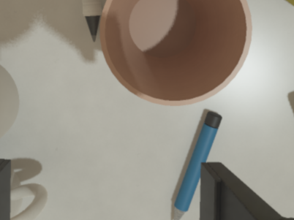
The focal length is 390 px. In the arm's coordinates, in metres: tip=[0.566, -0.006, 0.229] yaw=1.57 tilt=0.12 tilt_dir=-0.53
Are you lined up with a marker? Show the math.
Marker: at (194, 164)
Going straight down, the gripper lands at: (121, 84)
Error right in the picture ≈ 0.061 m
Error up in the picture ≈ -0.062 m
Picture right, in the arm's axes = (cos(yaw), sin(yaw)) = (cos(1.57), sin(1.57)) = (0.001, 1.000)
Picture up, in the arm's axes = (-sin(yaw), cos(yaw)) = (-1.000, 0.001)
Move = error right × picture right + error up × picture up = 0.061 × (0.001, 1.000) + (-0.062) × (-1.000, 0.001) = (0.062, 0.061) m
Target = tip + move = (0.566, -0.006) + (0.062, 0.061) = (0.628, 0.055) m
Distance to move = √(0.062² + 0.061²) = 0.087 m
Lined up (within 0.02 m)? 0.087 ≥ 0.02, so no
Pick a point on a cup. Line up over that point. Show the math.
Cup: at (175, 30)
Going straight down, the gripper lands at: (121, 84)
Error right in the picture ≈ 0.043 m
Error up in the picture ≈ 0.047 m
Picture right, in the arm's axes = (cos(yaw), sin(yaw)) = (cos(1.57), sin(1.57)) = (0.001, 1.000)
Picture up, in the arm's axes = (-sin(yaw), cos(yaw)) = (-1.000, 0.001)
Move = error right × picture right + error up × picture up = 0.043 × (0.001, 1.000) + 0.047 × (-1.000, 0.001) = (-0.047, 0.043) m
Target = tip + move = (0.566, -0.006) + (-0.047, 0.043) = (0.519, 0.037) m
Distance to move = √((-0.047)² + 0.043²) = 0.064 m
Lined up before the move (within 0.02 m)? 0.064 ≥ 0.02, so no
